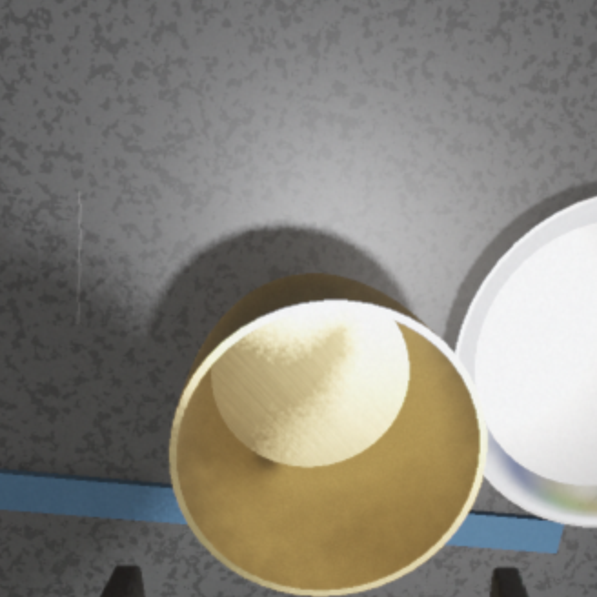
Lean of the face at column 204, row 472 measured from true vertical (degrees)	3 degrees
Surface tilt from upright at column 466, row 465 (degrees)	1 degree
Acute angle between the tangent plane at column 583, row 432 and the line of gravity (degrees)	90 degrees
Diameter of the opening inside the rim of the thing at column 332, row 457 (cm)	9 cm
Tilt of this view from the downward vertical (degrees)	13 degrees
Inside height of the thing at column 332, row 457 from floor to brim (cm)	7 cm
